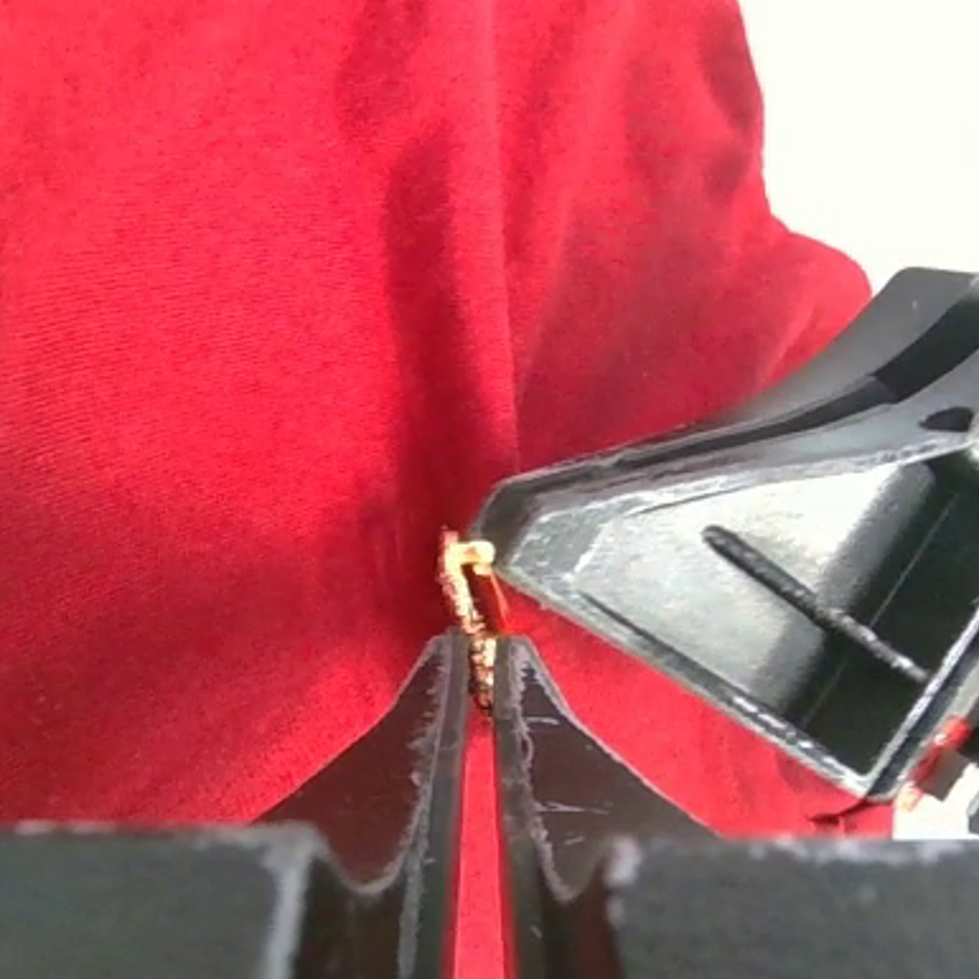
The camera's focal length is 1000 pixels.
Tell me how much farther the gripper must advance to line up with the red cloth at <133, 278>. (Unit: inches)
Close to 1.0 inches.
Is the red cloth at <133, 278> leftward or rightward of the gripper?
From what I can see, left.
